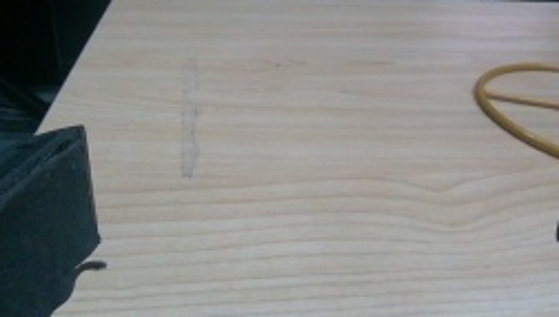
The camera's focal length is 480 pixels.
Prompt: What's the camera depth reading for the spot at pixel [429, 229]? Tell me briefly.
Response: Roughly 209 millimeters.

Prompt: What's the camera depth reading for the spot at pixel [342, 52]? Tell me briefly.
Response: Roughly 386 millimeters.

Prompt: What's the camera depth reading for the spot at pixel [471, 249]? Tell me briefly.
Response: Roughly 200 millimeters.

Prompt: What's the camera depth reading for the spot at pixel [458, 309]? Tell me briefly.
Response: Roughly 174 millimeters.

